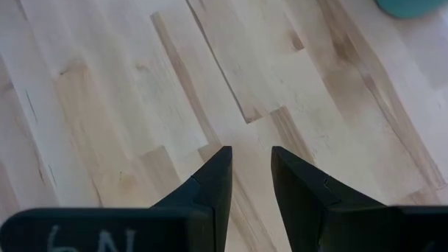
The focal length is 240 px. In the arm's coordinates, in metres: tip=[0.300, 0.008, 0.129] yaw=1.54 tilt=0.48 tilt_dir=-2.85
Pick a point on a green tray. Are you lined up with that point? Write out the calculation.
Green tray: at (406, 1)
Going straight down, the gripper lands at: (266, 150)
Error right in the picture ≈ 0.131 m
Error up in the picture ≈ 0.139 m
Picture right, in the arm's axes = (cos(yaw), sin(yaw)) = (cos(1.54), sin(1.54)) = (0.031, 1.000)
Picture up, in the arm's axes = (-sin(yaw), cos(yaw)) = (-1.000, 0.031)
Move = error right * picture right + error up * picture up = 0.131 * (0.031, 1.000) + 0.139 * (-1.000, 0.031) = (-0.135, 0.135) m
New position = tip + move = (0.300, 0.008) + (-0.135, 0.135) = (0.165, 0.143) m
Length of the move = sqrt((-0.135)^2 + 0.135^2) = 0.191 m
Lined up (within 0.02 m)? 0.191 >= 0.02, so no
